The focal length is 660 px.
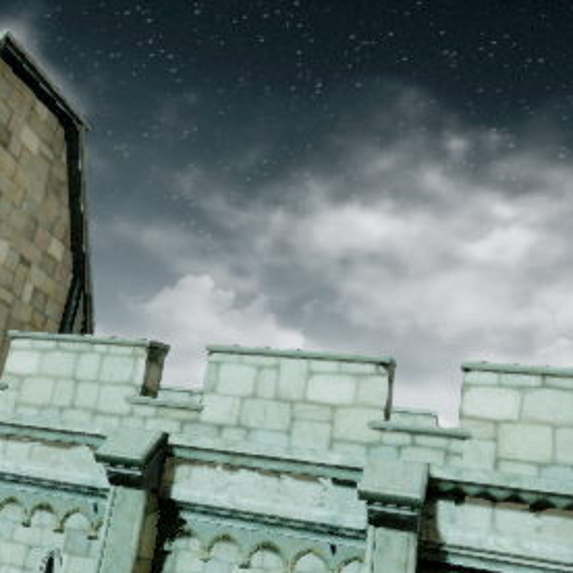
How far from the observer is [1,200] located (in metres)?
13.9

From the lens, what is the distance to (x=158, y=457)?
8130 millimetres

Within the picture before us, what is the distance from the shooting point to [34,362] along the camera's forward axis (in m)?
9.38

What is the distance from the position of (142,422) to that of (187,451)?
0.83 metres

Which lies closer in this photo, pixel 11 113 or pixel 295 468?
pixel 295 468

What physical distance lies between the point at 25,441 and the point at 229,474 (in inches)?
121

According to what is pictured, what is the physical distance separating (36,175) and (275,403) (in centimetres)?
967

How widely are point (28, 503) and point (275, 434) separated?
3.68 meters

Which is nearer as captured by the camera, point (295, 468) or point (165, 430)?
point (295, 468)

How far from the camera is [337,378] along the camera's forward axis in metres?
8.20

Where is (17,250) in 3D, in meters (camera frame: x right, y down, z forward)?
(-6.04, -0.76, 14.42)

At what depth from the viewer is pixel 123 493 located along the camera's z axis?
7.93m

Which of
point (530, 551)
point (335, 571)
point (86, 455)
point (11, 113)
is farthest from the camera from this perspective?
point (11, 113)

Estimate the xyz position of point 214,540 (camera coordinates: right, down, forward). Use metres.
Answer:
(-0.91, 3.16, 7.95)

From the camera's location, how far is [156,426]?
8536 mm

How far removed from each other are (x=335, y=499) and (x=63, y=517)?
3.72m

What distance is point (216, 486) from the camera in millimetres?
8033

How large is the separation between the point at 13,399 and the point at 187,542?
3.35 metres

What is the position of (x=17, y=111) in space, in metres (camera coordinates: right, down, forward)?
(-5.95, -3.79, 14.39)

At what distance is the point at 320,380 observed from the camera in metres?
8.25

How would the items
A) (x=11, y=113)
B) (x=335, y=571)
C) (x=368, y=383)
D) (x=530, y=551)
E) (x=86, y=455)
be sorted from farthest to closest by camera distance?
(x=11, y=113) → (x=86, y=455) → (x=368, y=383) → (x=335, y=571) → (x=530, y=551)

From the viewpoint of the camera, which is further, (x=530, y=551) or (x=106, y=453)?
(x=106, y=453)

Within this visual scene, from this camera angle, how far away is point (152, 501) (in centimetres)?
805
